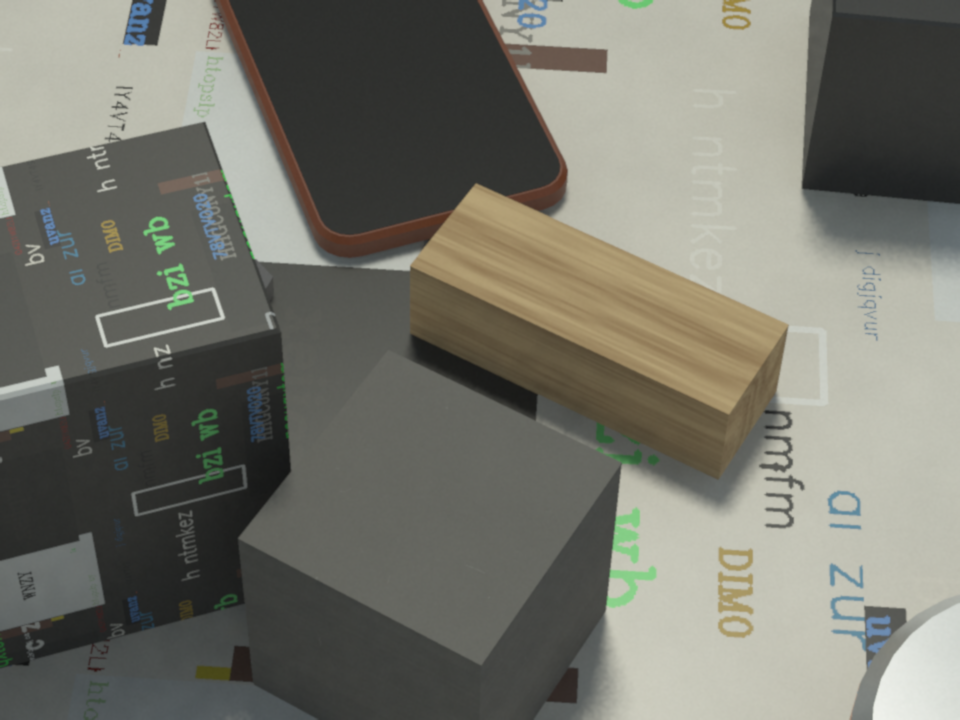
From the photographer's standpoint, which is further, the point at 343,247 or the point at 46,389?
the point at 343,247

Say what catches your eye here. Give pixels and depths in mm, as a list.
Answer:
- cube (428, 557): 509 mm

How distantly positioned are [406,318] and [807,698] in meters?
0.143

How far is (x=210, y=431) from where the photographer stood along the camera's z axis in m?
0.515

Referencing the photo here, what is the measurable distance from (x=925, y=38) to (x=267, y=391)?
199mm

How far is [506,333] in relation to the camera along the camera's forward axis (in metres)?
0.598

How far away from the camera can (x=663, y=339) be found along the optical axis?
587mm

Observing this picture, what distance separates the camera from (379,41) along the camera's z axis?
26.49 inches

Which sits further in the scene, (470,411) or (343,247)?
(343,247)

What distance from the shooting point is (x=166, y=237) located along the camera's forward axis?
512mm

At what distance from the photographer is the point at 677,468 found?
59.6 centimetres

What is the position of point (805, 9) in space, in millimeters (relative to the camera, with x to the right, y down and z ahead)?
(92, -99, 695)

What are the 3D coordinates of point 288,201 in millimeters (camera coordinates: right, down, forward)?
(-50, -42, 647)

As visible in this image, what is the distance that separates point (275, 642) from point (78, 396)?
0.255ft

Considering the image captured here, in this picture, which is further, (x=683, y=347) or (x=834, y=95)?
(x=834, y=95)

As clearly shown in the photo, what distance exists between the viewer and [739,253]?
639 millimetres

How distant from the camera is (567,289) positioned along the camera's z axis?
59.6 cm

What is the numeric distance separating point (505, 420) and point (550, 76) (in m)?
0.173
